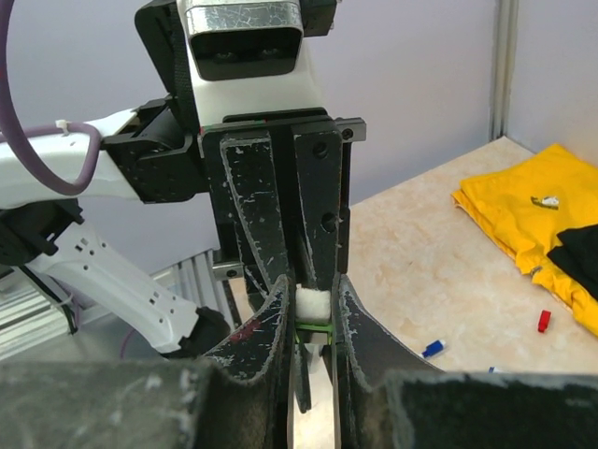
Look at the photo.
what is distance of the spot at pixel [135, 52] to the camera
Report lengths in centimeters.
63.3 centimeters
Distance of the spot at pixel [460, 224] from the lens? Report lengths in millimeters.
756 millimeters
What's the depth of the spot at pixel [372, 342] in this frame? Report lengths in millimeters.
84 millimeters
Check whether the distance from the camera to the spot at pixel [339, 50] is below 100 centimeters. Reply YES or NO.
YES
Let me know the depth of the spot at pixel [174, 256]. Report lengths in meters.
0.871 meters
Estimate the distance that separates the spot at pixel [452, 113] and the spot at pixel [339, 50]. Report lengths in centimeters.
32.5 centimeters
